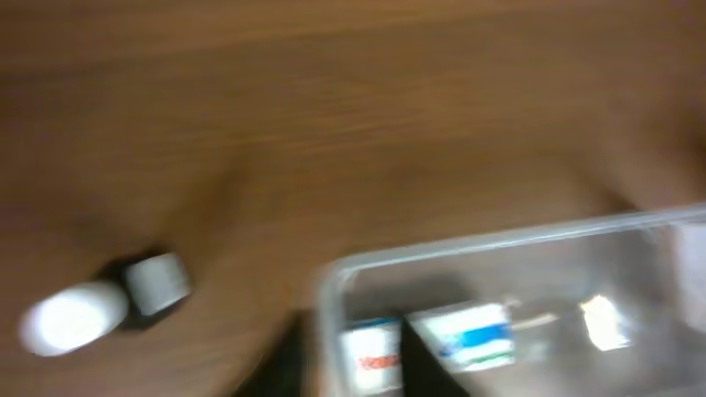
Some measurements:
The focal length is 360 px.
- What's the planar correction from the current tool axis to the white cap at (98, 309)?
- left: 12.9 cm, then down: 5.7 cm
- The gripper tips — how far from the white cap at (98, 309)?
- 15.6 cm
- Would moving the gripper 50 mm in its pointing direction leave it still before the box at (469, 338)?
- yes
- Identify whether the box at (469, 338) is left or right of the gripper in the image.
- right
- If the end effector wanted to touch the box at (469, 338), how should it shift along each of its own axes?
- right: 8.7 cm, then down: 13.9 cm, then forward: 12.4 cm
